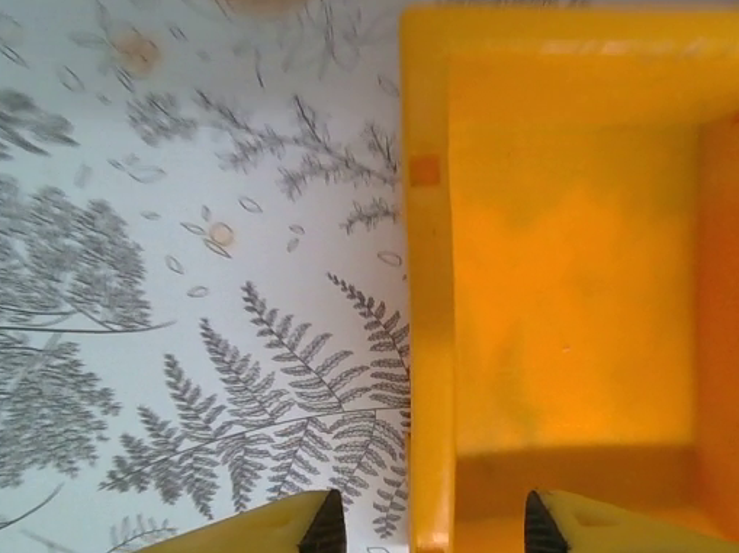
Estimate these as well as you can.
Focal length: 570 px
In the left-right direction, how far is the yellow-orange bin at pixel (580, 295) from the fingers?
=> Right 54 mm
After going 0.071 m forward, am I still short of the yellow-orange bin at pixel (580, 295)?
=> Yes
